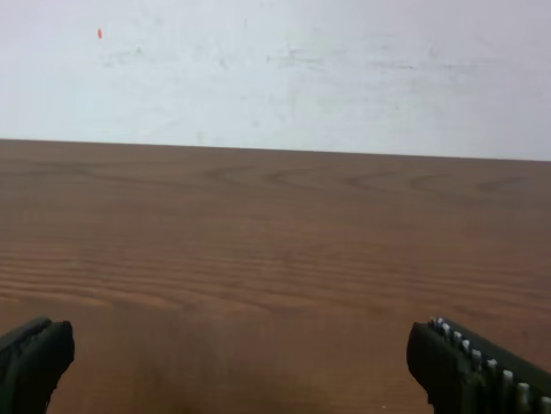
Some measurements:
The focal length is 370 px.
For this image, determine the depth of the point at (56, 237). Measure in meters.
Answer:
0.37
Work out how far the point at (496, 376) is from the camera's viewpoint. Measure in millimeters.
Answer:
70
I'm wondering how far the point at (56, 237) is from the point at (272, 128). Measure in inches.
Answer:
14
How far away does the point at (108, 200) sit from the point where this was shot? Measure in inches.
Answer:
17
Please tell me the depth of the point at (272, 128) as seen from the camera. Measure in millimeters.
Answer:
595
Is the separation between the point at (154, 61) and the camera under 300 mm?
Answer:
No
